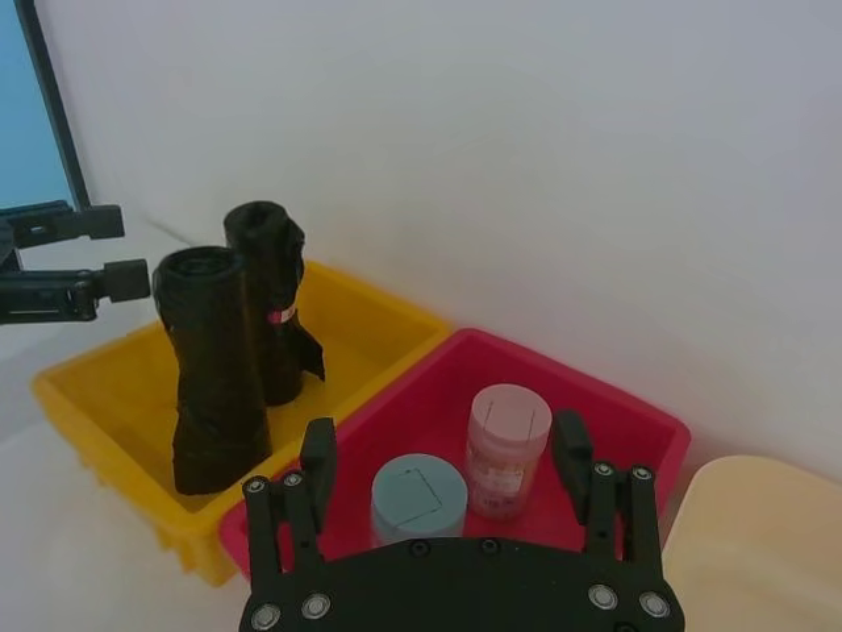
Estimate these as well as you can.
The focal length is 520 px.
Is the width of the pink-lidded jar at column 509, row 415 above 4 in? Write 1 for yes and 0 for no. 0
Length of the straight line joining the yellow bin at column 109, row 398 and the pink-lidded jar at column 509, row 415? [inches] Just about 11.3 in.
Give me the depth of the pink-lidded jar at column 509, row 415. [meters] The pink-lidded jar at column 509, row 415 sits about 0.316 m away.
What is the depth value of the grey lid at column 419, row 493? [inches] I'd estimate 10.3 in.
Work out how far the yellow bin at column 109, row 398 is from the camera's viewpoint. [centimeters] Close to 37.5 cm.
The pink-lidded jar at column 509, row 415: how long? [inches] 3.5 in or so.
